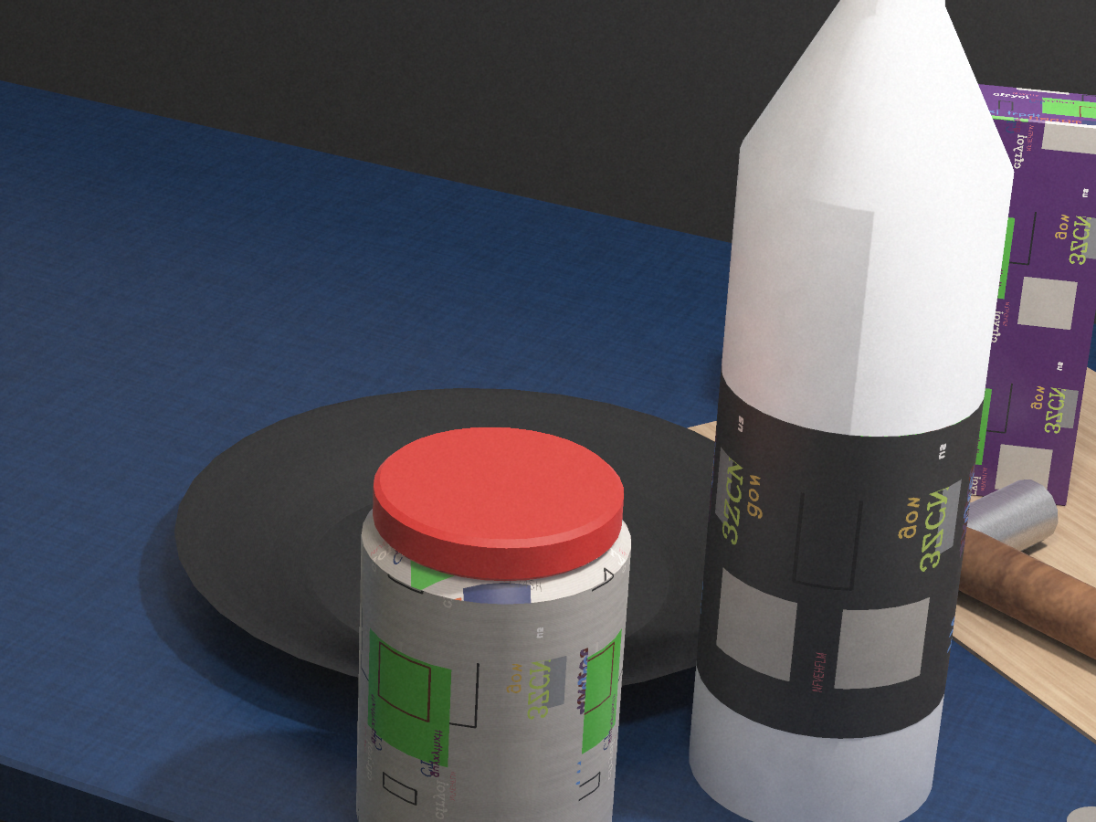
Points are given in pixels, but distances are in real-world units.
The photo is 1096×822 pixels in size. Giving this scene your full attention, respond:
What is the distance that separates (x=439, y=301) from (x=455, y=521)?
48.4cm

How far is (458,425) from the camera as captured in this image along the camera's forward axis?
1.161m

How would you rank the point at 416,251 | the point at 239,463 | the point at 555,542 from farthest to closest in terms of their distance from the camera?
the point at 416,251
the point at 239,463
the point at 555,542

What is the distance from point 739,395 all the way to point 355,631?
0.719 ft

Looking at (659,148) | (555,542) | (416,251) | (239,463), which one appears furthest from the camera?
(659,148)

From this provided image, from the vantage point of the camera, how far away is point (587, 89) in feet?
5.049

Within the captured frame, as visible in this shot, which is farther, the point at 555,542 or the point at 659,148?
the point at 659,148

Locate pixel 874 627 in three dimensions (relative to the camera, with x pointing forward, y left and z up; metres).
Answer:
(0.892, -0.108, -0.072)

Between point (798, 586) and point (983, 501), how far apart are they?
22.8cm

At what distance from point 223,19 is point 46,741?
76.0 centimetres

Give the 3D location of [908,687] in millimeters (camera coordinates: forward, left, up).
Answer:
(910, -122, -94)

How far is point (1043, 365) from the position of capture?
1.124m

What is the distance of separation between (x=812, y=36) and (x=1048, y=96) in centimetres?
37.3

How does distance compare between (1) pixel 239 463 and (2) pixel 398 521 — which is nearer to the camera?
(2) pixel 398 521

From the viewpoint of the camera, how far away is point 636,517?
3.664ft

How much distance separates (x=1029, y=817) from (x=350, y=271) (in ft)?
1.727

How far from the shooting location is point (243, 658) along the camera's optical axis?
1.014 metres

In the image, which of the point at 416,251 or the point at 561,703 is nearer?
the point at 561,703

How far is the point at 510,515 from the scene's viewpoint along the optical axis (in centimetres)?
84.5

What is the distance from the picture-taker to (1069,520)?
3.741 feet

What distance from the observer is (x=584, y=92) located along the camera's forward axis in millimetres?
1540

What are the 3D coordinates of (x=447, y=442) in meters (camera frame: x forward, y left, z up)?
(0.888, 0.033, -0.010)

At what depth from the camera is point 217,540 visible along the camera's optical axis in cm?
105.7
